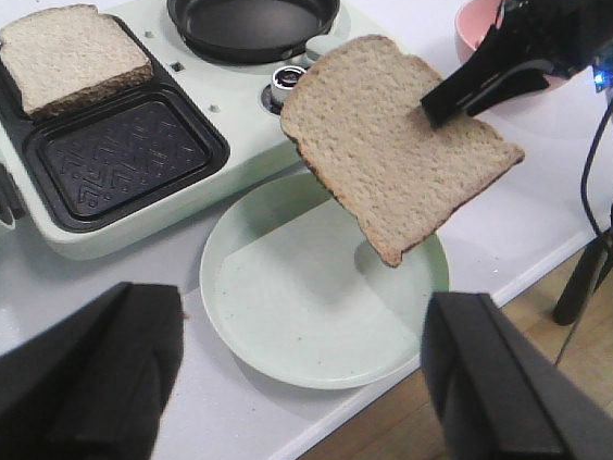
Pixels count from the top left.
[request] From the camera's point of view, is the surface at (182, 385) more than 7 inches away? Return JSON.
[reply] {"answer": true}
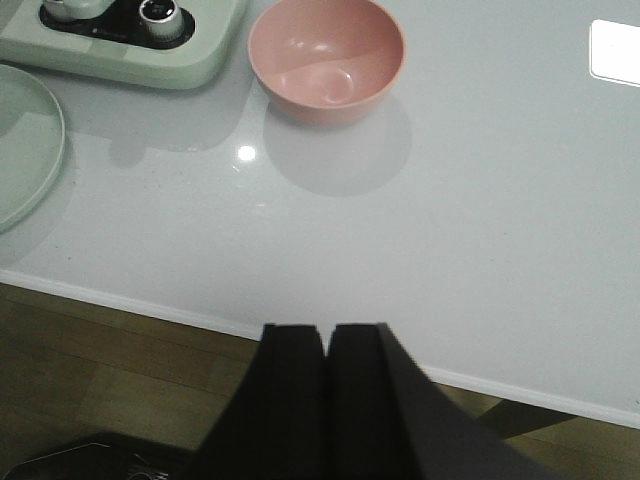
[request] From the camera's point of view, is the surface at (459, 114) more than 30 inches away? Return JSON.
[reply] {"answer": false}
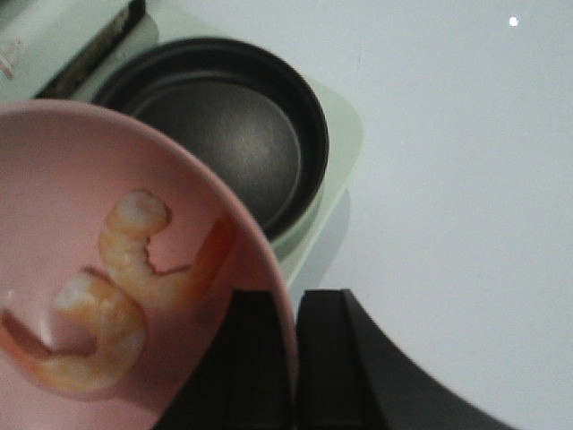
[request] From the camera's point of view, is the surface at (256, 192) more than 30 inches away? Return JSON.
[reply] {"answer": false}
